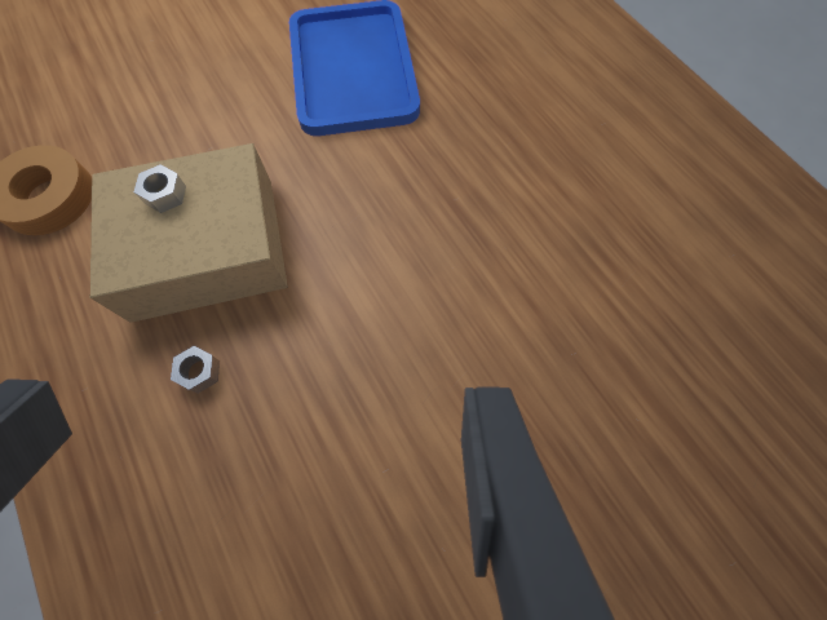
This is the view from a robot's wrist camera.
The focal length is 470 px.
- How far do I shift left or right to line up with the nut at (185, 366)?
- Left 11.5 centimeters
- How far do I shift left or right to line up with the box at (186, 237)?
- Left 11.2 centimeters
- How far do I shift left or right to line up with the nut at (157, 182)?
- Left 13.7 centimeters
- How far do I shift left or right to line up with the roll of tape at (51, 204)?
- Left 23.5 centimeters
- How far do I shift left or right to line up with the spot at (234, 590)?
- Left 6.4 centimeters
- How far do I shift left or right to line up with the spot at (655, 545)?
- Right 18.5 centimeters
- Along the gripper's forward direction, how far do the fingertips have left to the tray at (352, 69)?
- Roughly 37.8 centimeters
